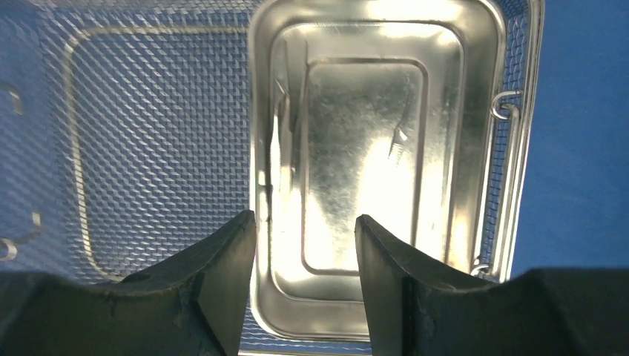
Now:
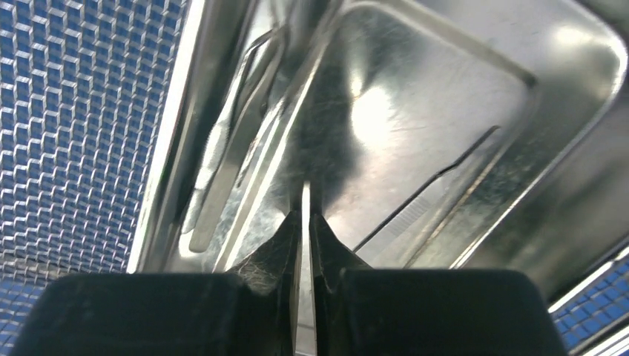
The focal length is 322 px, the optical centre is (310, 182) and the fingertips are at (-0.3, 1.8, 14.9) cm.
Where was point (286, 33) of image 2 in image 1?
[289, 93]
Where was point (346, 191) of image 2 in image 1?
[353, 155]
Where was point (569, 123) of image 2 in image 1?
[450, 71]
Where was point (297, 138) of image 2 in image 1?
[313, 138]
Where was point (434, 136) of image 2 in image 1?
[381, 111]
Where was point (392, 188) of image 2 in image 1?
[376, 145]
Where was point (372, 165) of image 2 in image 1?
[358, 137]
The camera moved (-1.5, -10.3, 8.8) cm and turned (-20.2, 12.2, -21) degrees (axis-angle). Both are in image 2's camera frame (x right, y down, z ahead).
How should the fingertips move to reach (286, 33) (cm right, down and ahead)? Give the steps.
In image 1: (289, 93)
Lens distortion: small
Corrected for the turn = (289, 93) rotated by (20.2, -12.2, 21) degrees = (274, -68)
Disparity in y = -68 − 33 = -101 px
Pixels from centre = -68 − 182 = -250 px
Depth = (focal length × move down − pixels from centre × move ahead) ÷ disparity = (322 × (-10.3) − (-250) × 8.8) ÷ (-101) = (-3316.6 − (-2200)) ÷ (-101) = -1116.6 ÷ (-101) = 11.1 cm
Right of the camera = (x − centre x) × depth ÷ focal length = (286 − 310) × 11.1 ÷ 322 = -0.8 cm
Down from the camera = (y − centre y) × depth ÷ focal length = (33 − 182) × 11.1 ÷ 322 = -5.1 cm
Offset = (right, down, depth) − fingertips = (-0.8, -5.1, 11.1) − (-0.3, 1.8, 14.9) = (-0.5, -6.9, -3.8) cm
Between the fingers? no
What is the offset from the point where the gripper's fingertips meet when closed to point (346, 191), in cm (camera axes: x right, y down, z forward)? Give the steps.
In image 1: (353, 155)
Lens distortion: small
Corrected for the turn = (353, 155) rotated by (20.2, -12.2, 21) degrees = (315, 42)
Disparity in y = 42 − 191 = -149 px
Pixels from centre = 42 − 182 = -140 px
Depth = (focal length × move down − pixels from centre × move ahead) ÷ disparity = (322 × (-10.3) − (-140) × 8.8) ÷ (-149) = (-3316.6 − (-1232)) ÷ (-149) = -2084.6 ÷ (-149) = 14.0 cm
Right of the camera = (x − centre x) × depth ÷ focal length = (346 − 310) × 14.0 ÷ 322 = 1.6 cm
Down from the camera = (y − centre y) × depth ÷ focal length = (191 − 182) × 14.0 ÷ 322 = 0.4 cm
Offset = (right, down, depth) − fingertips = (1.6, 0.4, 14.0) − (-0.3, 1.8, 14.9) = (1.9, -1.4, -0.9) cm
Between the fingers? maybe
